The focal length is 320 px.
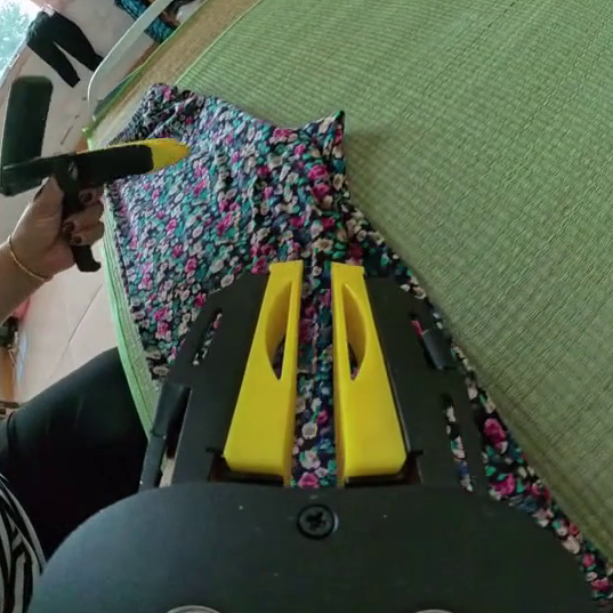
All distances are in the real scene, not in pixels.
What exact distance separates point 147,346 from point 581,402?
0.381m

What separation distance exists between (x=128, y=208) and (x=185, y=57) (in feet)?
1.176

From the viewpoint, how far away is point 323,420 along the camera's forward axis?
212 millimetres

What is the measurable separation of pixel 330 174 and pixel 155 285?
23.4 centimetres

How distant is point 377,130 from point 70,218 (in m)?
0.298

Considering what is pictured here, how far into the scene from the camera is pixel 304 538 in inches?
1.80

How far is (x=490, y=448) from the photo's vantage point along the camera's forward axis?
0.150 meters

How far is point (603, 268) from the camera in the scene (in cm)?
15.2

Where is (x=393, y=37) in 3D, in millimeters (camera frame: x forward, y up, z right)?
(265, 287, 92)

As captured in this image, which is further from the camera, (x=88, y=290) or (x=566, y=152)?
(x=88, y=290)

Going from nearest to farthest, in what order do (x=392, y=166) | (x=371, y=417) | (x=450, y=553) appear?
1. (x=450, y=553)
2. (x=371, y=417)
3. (x=392, y=166)

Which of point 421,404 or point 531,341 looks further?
point 531,341

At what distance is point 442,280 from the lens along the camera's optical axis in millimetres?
209

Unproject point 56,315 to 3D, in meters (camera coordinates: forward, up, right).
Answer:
(1.992, -0.106, -1.839)

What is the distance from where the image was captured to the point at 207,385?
76 millimetres

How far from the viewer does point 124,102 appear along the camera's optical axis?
59.3cm

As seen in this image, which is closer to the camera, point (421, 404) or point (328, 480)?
point (421, 404)

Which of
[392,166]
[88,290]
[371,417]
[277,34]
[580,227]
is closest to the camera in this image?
[371,417]

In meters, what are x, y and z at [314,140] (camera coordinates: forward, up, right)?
(0.265, 0.147, 0.006)

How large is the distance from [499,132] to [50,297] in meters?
2.914

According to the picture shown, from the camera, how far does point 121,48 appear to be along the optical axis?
569mm

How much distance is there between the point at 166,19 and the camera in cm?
151.9

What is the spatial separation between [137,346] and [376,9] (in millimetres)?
498
